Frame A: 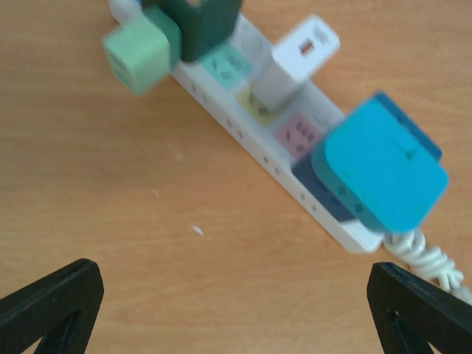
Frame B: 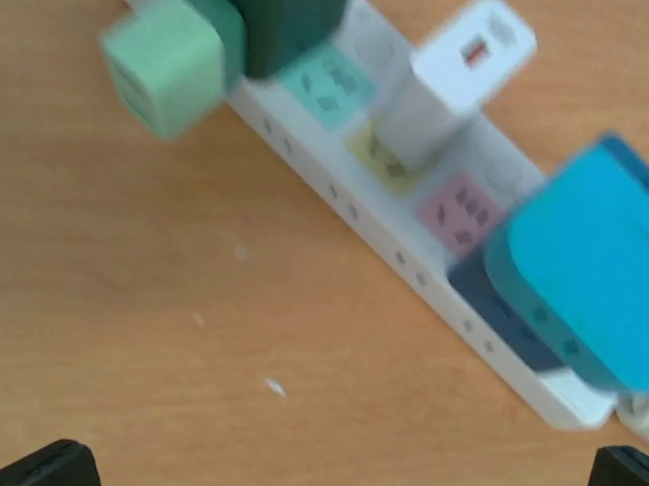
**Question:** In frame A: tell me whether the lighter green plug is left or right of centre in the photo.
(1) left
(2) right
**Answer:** 1

